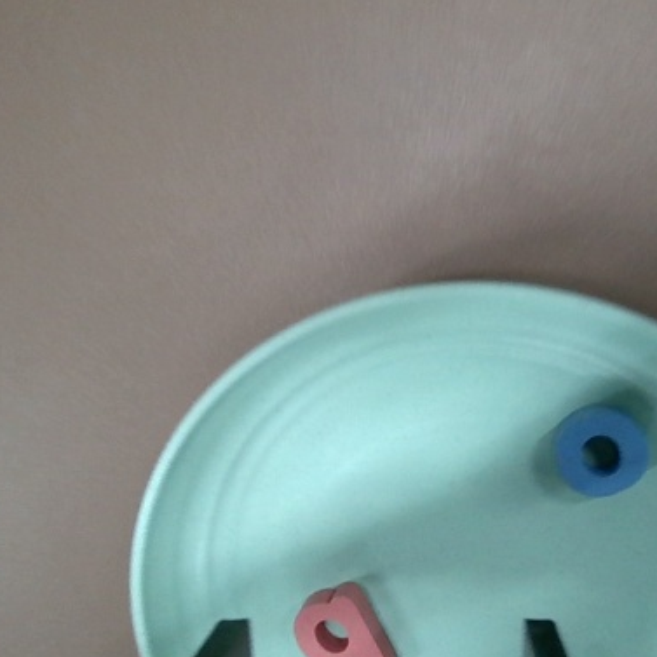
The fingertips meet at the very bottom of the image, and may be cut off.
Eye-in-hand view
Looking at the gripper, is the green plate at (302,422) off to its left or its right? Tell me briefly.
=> I'd say left.
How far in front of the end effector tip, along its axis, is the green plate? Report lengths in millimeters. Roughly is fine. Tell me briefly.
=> Estimated 30 mm.
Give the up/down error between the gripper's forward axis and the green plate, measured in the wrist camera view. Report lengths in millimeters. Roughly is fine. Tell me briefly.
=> Move 52 mm up.
